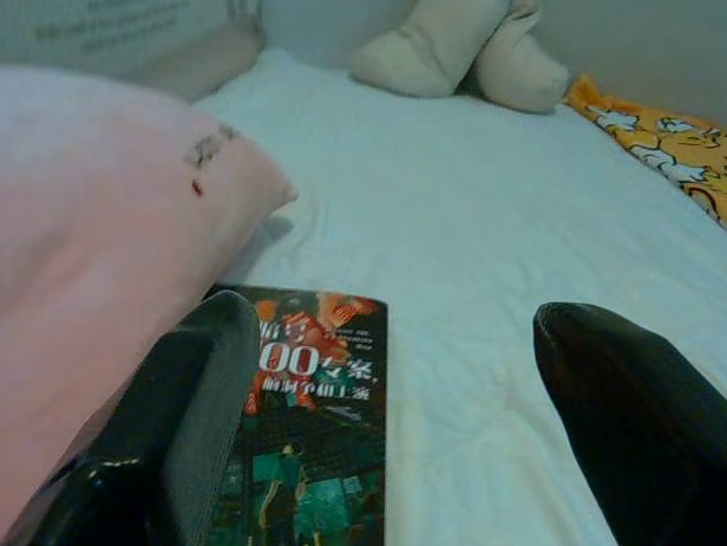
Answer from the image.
Query: Please report the distance between the lens and the book seen at [302, 442]. I need it in inches. Digits only.
Result: 10.6
Query: I need to know: is the spot at pixel [254, 449] nearer the camera than the spot at pixel [434, 77] is? Write 1 for yes and 0 for no.
Result: 1
Query: What's the camera depth reading for the spot at pixel [548, 241] in inches? Digits only.
Result: 22.0
Query: Quick sanity check: the spot at pixel [419, 307] more than 30 inches out from the camera? Write 1 for yes and 0 for no.
Result: 0
